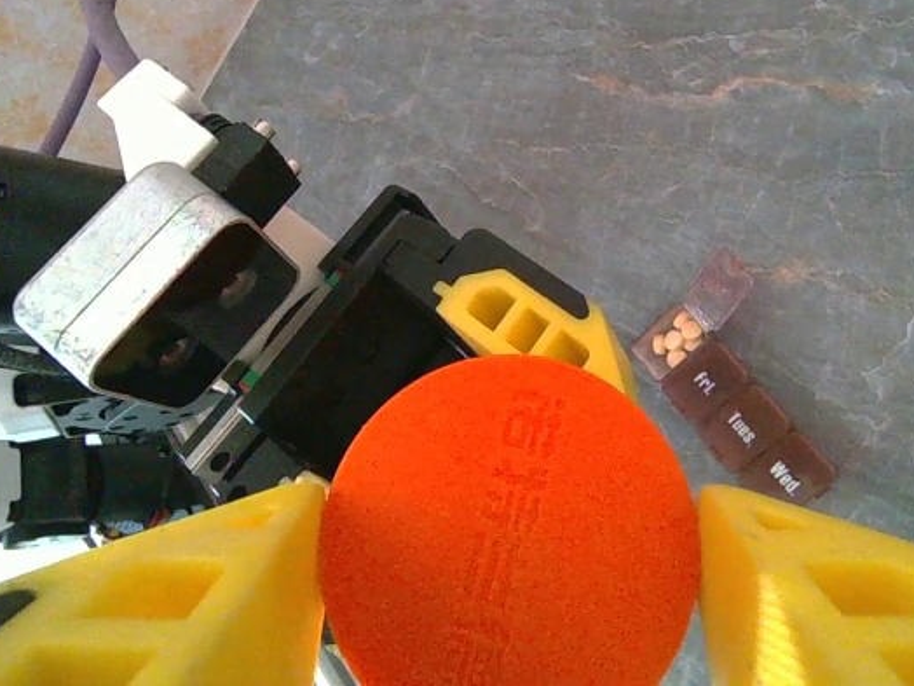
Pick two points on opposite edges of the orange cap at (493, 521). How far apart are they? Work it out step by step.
True span ≈ 4.7 cm
Endpoints: (323, 521), (695, 521)
Span in pixels = 695 - 323 = 372 px
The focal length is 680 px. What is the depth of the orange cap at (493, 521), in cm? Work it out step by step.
Distance from the camera = focal length × true span / span in pixels = 680 × 4.7 / 372 = 8.6 cm
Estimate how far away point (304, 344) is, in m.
0.180
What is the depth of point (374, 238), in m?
0.200
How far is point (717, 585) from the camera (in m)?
0.081
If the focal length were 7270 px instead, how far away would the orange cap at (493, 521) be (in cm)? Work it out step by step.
Distance from the camera = focal length × true span / span in pixels = 7270 × 4.7 / 372 = 91.9 cm
